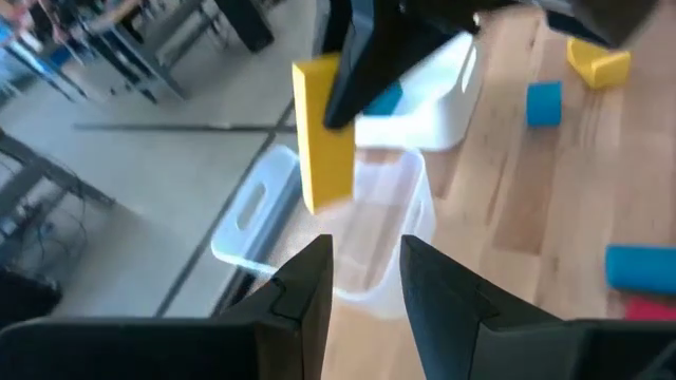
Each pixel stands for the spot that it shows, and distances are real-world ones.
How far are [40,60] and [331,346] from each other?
14.645 ft

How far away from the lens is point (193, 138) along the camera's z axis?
267.4 cm

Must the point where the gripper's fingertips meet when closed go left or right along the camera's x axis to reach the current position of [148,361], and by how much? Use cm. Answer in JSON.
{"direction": "left", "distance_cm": 3.0}

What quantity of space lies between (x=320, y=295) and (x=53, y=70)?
186.50 inches

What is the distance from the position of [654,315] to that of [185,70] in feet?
13.808

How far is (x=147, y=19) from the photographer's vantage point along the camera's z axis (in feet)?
9.861

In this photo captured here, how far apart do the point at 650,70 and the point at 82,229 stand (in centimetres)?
324.6

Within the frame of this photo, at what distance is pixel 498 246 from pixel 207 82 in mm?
3433

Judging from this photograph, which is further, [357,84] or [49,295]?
[49,295]

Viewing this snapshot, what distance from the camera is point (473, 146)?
372 millimetres

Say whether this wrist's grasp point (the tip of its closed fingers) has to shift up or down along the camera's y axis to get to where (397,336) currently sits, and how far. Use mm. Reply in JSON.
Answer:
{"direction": "down", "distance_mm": 103}

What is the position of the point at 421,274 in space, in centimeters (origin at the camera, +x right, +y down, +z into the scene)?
(2.0, 2.0, 8.6)

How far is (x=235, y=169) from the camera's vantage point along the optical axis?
2174 mm

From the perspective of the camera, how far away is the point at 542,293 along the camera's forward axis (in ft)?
0.858

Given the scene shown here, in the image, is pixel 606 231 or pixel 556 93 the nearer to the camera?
pixel 606 231

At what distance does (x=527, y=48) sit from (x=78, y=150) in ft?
14.282

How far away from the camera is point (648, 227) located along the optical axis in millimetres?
255

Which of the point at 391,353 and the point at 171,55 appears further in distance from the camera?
the point at 171,55

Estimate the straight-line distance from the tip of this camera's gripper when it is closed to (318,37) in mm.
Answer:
115

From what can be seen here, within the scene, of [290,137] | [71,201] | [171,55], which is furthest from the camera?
[171,55]

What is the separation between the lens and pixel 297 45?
9.435 feet

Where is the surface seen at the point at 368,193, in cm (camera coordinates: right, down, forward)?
(3.2, 0.1, 39.9)

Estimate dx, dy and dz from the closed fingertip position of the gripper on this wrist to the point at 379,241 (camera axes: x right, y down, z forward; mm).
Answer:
(30, 31, 244)

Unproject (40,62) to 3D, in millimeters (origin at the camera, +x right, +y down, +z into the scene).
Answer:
(-3003, -1307, 3391)

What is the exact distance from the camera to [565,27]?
0.119 metres

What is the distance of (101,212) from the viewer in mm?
2628

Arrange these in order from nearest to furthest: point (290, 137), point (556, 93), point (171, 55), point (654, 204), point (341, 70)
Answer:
1. point (341, 70)
2. point (654, 204)
3. point (556, 93)
4. point (290, 137)
5. point (171, 55)
